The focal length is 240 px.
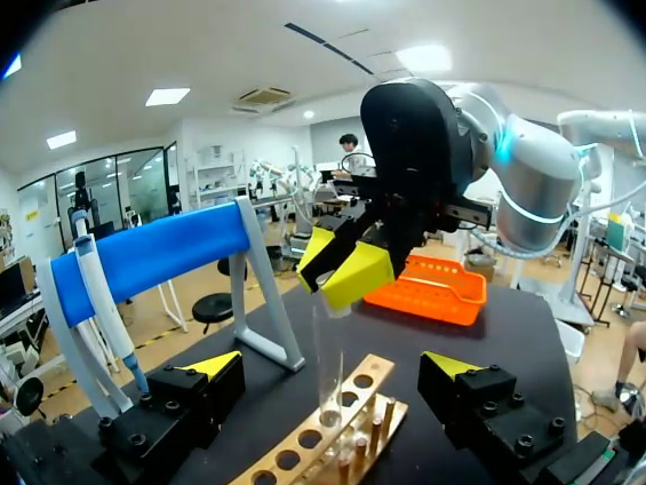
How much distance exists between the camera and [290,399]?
294 mm

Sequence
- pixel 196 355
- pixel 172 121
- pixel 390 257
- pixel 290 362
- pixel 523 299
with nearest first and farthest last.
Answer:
pixel 390 257 → pixel 290 362 → pixel 196 355 → pixel 523 299 → pixel 172 121

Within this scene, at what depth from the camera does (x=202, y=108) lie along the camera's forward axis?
3.569 meters

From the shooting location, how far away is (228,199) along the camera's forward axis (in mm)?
4627

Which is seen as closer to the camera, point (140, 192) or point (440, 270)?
point (440, 270)

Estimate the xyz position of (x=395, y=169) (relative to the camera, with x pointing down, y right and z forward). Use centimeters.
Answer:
(-5.8, 5.6, 17.9)

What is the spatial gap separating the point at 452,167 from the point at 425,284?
0.337 meters

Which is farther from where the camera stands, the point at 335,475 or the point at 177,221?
the point at 177,221

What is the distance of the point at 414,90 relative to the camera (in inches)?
4.93

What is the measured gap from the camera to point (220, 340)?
0.428m

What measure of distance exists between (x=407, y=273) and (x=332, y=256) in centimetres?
50.5

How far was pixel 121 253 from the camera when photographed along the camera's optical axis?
0.624 ft

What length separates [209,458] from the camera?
186 millimetres

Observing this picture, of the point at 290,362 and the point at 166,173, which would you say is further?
the point at 166,173

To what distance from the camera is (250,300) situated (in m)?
2.124

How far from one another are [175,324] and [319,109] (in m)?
4.755

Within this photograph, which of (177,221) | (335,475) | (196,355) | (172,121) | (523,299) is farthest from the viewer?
(172,121)

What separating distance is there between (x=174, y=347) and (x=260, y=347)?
157.9cm

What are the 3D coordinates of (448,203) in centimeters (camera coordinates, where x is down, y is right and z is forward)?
(-2.9, 8.6, 15.0)

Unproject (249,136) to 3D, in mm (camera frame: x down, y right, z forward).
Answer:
(-2449, -1666, 5023)

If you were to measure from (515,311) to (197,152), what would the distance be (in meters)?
5.119

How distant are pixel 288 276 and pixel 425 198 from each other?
2.546 meters

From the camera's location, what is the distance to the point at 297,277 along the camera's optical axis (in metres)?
2.560
